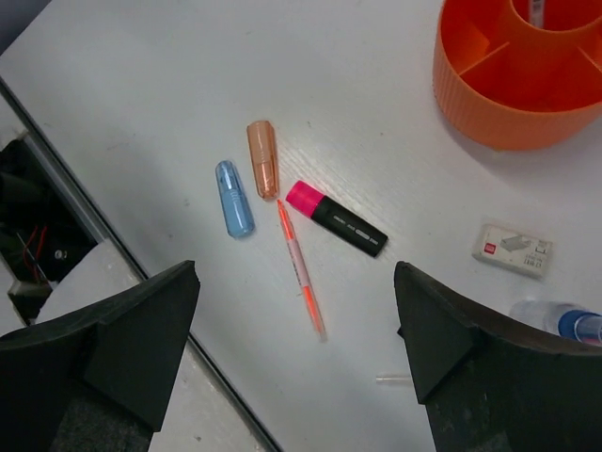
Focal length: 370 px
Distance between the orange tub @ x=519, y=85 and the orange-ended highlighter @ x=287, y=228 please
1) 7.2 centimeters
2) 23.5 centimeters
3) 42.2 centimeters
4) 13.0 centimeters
2
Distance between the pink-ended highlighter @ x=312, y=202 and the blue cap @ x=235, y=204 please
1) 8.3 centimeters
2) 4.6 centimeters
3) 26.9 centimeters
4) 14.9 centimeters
1
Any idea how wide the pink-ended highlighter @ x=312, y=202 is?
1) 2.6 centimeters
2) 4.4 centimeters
1
